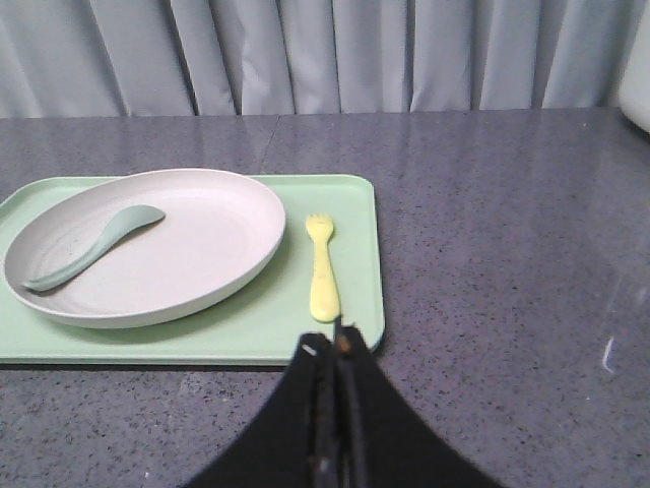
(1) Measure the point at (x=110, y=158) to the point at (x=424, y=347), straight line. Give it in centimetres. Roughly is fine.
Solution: 49 centimetres.
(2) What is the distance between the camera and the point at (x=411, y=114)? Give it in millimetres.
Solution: 737 millimetres.
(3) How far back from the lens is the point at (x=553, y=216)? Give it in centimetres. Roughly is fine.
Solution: 48 centimetres.
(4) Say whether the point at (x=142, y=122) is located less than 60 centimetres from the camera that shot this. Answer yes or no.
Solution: No.
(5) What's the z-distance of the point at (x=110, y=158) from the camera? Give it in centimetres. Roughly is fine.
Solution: 64 centimetres.
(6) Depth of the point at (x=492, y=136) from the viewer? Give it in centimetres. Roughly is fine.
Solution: 65 centimetres.
